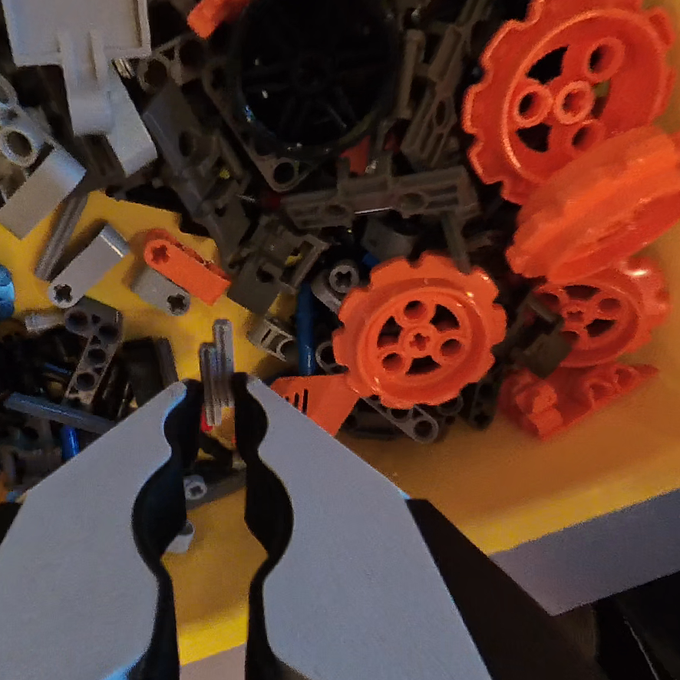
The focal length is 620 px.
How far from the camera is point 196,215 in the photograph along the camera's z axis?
5.39 inches

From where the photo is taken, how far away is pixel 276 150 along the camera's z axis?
0.128 metres

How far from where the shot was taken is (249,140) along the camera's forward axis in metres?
0.135

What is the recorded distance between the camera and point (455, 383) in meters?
0.161

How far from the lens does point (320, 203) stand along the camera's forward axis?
142 mm
